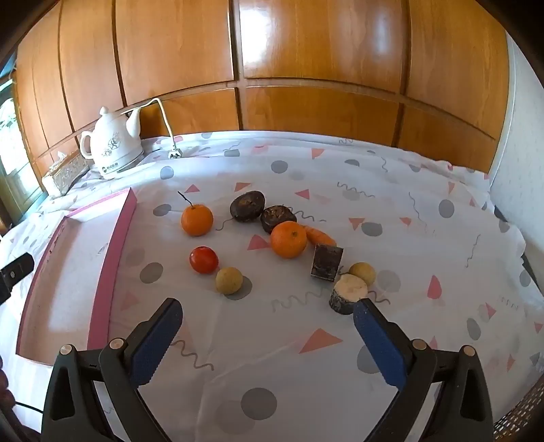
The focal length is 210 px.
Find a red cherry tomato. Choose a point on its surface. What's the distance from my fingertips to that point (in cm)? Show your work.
Where the fingertips would meet: at (269, 294), depth ≈ 12.9 cm
Red cherry tomato: at (203, 258), depth ≈ 20.3 cm
Ahead = object depth - fingertip depth = 20.3 - 12.9 = 7.4 cm
Right of the fingertips ≈ -6.6 cm
Down from the fingertips ≈ -1.5 cm
Straight-line distance = √(ahead² + right² + down²) = √(7.4² + (-6.6)² + (-1.5)²) = 10.0 cm
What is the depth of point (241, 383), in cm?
13.3
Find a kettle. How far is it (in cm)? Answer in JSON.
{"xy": [116, 143], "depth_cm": 38.2}
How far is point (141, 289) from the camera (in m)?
0.195
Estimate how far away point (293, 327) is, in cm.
16.9
